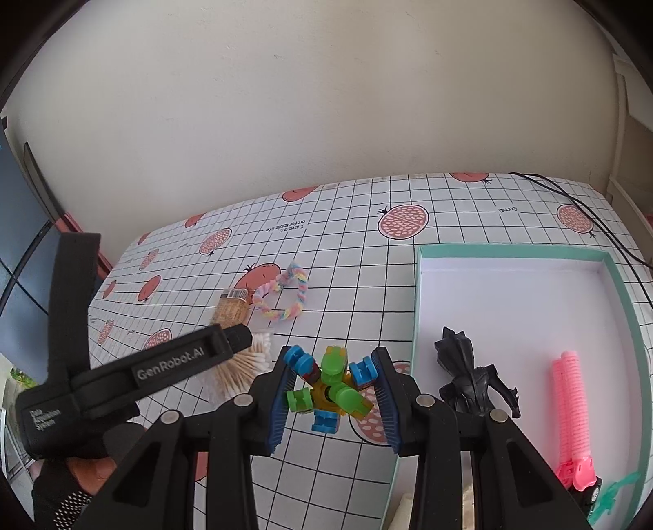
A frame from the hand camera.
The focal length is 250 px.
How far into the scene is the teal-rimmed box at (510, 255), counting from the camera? 19.6 centimeters
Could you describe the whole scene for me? A black gripper holds a colourful toy made of blue, green, yellow and brown pieces above a table with a patterned cover. To the right, a shallow white tray with a teal rim holds a black clip-like item, a pink ribbed object and a teal item. A container of thin wooden sticks and a pastel twisted loop sit on the cover to the left, and a plain pale wall rises behind the table.
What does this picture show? A black gripper is grasping a small multicoloured toy over a table, beside a tray holding a few small objects.
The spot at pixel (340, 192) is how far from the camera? 38.6 centimeters
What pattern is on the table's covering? Black grid lines with red-pink fruit on white
